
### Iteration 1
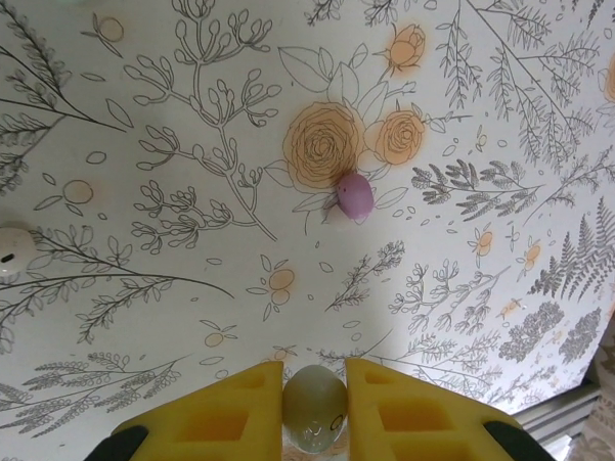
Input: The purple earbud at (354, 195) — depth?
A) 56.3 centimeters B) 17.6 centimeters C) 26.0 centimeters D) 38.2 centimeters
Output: B

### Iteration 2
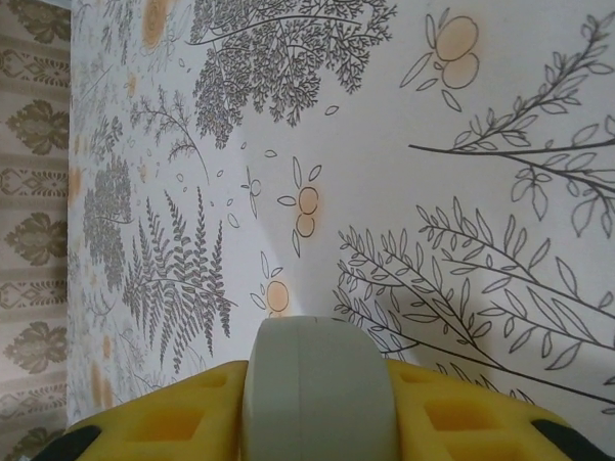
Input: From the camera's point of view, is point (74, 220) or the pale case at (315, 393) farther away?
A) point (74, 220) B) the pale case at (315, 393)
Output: A
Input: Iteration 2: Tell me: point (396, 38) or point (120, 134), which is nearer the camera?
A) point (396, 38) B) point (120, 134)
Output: A
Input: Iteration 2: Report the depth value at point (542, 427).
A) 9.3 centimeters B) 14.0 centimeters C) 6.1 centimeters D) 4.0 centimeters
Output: C
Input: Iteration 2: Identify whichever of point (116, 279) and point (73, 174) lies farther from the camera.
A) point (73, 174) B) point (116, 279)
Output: A
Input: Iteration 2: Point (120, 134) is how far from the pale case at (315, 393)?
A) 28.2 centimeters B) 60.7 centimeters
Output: A
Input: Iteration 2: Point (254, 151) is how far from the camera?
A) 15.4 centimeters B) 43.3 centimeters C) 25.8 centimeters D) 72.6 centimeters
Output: A
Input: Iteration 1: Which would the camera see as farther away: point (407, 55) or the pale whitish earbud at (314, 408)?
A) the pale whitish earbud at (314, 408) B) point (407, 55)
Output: B
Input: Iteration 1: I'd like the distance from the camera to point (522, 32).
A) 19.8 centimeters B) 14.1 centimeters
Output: A
